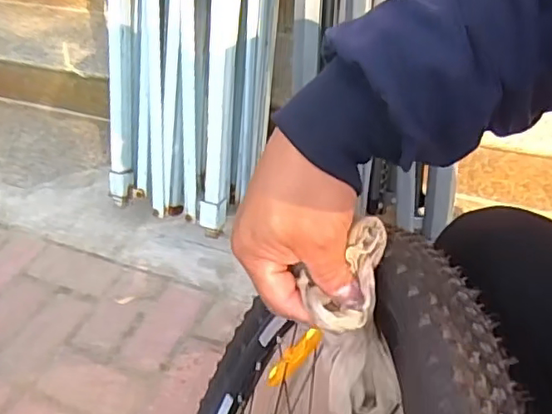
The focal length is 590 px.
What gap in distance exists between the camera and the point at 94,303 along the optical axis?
110.7cm

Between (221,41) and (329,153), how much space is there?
28.06 inches

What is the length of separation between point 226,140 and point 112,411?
0.499 m

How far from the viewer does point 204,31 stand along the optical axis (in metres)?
1.000

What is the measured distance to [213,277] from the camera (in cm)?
113.0

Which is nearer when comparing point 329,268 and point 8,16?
point 329,268

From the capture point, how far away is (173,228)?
1.224 metres

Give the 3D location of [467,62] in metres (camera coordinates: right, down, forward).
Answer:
(0.109, -0.082, 0.336)

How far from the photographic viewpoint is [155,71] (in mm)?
1083

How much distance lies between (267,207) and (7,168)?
1223mm

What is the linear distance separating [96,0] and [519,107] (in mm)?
1470

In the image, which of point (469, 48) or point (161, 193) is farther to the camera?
point (161, 193)

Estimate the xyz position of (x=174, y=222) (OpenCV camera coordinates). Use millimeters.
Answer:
(-209, 31, 1231)

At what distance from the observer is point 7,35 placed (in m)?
1.588

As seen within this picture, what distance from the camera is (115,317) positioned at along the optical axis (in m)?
1.077

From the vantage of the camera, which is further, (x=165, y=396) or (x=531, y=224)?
(x=165, y=396)

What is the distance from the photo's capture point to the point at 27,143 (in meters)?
1.474

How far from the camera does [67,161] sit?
1.422 meters

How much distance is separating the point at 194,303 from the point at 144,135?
0.337 meters

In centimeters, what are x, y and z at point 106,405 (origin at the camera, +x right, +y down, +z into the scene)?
(-26.7, 31.2, 95.0)

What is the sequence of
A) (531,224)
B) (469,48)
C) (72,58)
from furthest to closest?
(72,58)
(531,224)
(469,48)

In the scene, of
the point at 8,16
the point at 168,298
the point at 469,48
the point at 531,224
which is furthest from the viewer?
the point at 8,16

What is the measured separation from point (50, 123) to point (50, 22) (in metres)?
0.319
